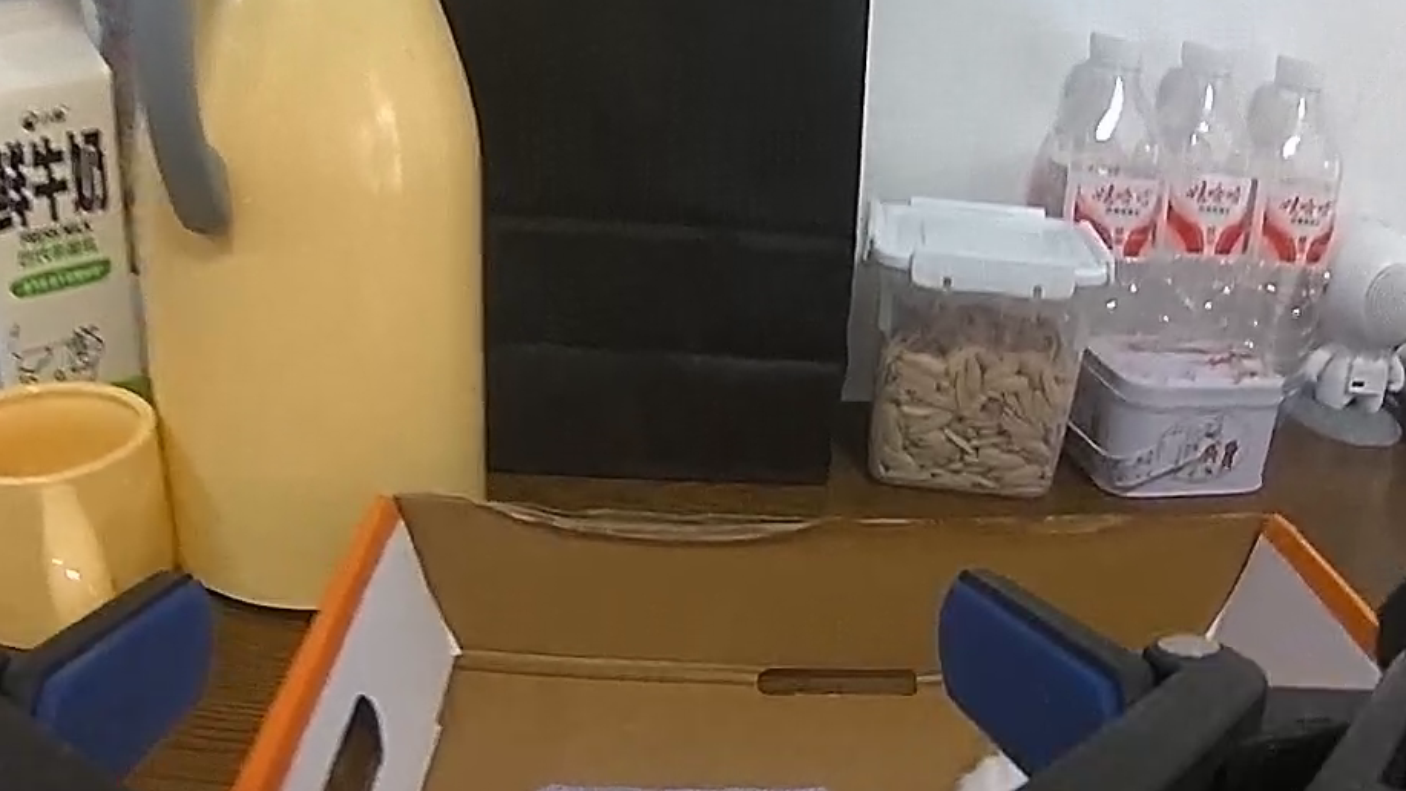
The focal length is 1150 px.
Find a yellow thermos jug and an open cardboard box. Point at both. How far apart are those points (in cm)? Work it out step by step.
Yellow thermos jug: at (312, 255), depth ~ 39.6 cm
Open cardboard box: at (833, 552), depth ~ 38.7 cm
Difference in the image plane ~ 21.0 cm
Depth difference = 39.6 - 38.7 = 0.9 cm
Total distance = sqrt(difference in the image plane**2 + depth difference**2) = sqrt(21.0**2 + 0.9**2) = 21.0 cm
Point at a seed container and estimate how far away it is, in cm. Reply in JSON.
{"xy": [975, 347], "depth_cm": 51.7}
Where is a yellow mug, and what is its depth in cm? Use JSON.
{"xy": [48, 529], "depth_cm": 35.6}
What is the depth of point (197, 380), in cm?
41.3
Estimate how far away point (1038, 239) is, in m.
0.53
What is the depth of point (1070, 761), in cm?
7.6
